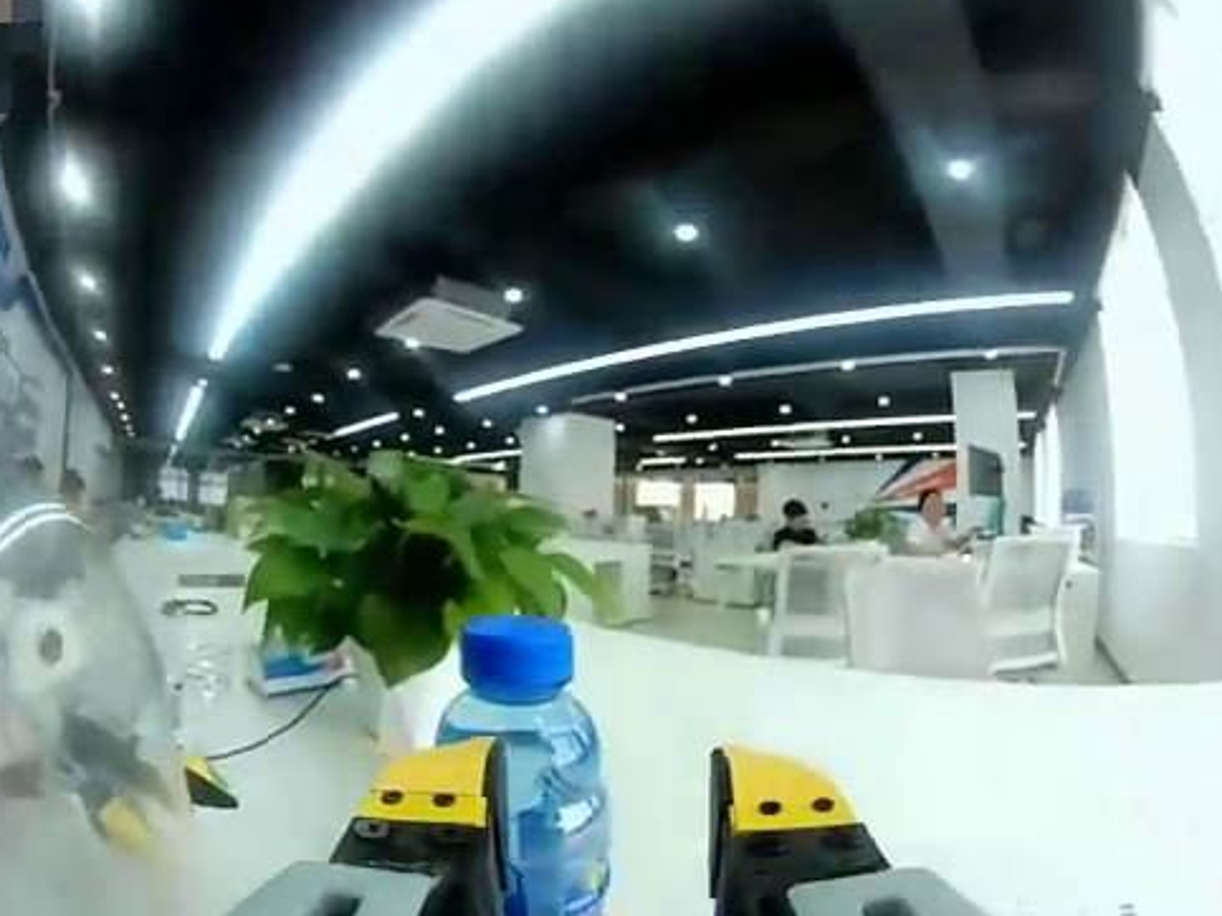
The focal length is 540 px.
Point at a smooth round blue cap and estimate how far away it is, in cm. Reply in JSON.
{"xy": [517, 656], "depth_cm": 16.6}
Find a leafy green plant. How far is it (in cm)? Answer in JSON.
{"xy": [398, 550], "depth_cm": 44.8}
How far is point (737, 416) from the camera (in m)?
5.327
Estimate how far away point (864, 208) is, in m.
2.525
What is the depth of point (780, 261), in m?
3.154
